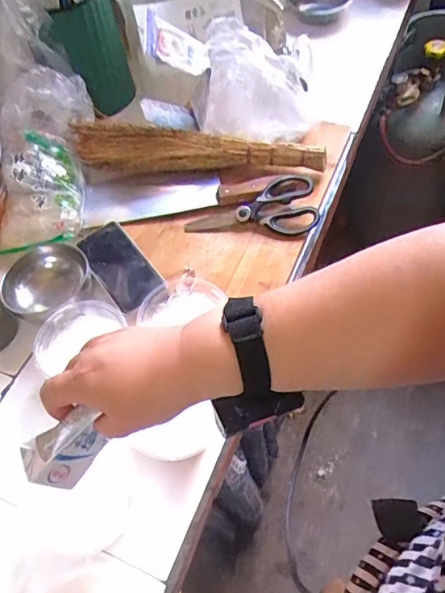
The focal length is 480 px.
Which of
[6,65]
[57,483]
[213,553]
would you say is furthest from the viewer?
[213,553]

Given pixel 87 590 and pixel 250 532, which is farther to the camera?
pixel 250 532

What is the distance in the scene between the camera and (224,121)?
0.836 m

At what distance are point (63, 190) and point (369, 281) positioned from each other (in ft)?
1.943

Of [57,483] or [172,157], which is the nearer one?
[57,483]

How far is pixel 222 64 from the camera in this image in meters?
0.766

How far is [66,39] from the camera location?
31.40 inches

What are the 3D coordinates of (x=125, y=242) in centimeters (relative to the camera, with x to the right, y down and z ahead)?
(-14.3, -7.9, 70.3)

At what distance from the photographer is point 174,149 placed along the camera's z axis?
2.534 feet

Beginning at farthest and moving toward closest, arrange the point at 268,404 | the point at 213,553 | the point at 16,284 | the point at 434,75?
1. the point at 434,75
2. the point at 213,553
3. the point at 16,284
4. the point at 268,404

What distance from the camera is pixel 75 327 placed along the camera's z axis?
61.1cm

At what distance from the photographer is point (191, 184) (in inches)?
31.44

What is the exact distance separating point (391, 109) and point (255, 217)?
2.150 feet

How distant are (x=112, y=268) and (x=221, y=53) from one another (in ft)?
1.254

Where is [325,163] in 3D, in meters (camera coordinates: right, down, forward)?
(0.164, -0.213, 0.765)

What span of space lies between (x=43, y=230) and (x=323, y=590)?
1.049 m

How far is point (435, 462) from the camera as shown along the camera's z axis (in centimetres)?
127.6

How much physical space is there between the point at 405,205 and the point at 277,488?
2.665 ft

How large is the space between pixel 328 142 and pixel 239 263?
0.919 feet

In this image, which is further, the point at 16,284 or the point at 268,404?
the point at 16,284

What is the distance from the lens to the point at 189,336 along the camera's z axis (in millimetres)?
333

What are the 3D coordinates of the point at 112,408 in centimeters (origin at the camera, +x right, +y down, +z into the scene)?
(-7.8, 7.9, 33.7)

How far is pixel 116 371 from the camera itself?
337 mm
